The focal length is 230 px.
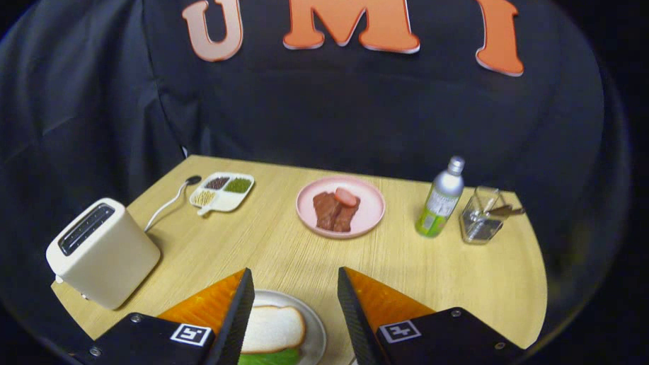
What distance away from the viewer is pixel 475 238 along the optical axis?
391mm

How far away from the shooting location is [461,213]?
0.463m

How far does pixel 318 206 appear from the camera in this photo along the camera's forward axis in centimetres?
49.7

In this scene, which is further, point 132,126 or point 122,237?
point 132,126

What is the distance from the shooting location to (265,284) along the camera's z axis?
0.348 m

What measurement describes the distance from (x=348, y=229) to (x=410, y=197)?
20.3 centimetres

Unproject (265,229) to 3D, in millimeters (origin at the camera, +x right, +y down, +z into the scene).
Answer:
(-121, 113, 461)

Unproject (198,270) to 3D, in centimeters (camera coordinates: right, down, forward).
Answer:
(-23.1, 19.4, 36.1)

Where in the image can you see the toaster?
[103,252]

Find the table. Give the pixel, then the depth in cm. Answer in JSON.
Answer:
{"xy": [274, 247], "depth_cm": 42.1}

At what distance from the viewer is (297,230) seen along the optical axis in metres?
0.461

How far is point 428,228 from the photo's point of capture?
1.369 feet

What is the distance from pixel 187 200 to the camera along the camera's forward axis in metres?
0.539

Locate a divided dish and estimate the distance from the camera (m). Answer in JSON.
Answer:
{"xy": [221, 190], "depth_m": 0.554}

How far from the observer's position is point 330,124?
670 mm

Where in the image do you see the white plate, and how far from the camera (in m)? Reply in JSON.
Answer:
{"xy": [317, 332], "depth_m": 0.263}

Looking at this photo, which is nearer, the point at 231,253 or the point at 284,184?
the point at 231,253

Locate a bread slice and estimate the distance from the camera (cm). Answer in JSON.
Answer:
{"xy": [273, 328], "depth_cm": 25.9}

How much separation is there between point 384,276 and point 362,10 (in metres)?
0.660

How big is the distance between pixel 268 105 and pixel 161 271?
635mm

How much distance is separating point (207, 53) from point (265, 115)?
0.361 meters

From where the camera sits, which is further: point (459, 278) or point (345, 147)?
point (345, 147)
